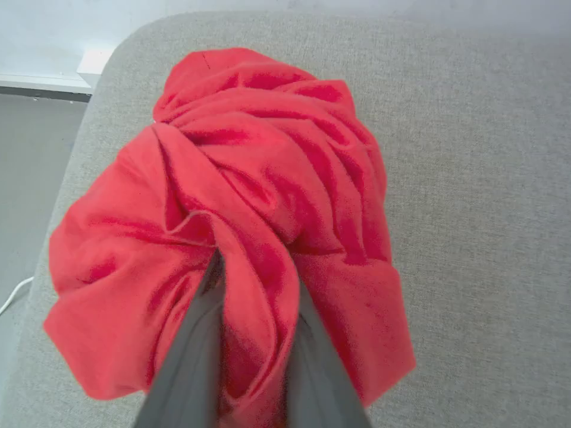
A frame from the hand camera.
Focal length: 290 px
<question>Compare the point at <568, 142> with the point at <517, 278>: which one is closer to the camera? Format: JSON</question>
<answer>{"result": "point at <517, 278>"}</answer>
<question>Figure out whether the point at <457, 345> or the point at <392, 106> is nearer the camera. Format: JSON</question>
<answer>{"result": "point at <457, 345>"}</answer>
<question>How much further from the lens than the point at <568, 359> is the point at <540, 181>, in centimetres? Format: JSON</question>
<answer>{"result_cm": 3.2}</answer>
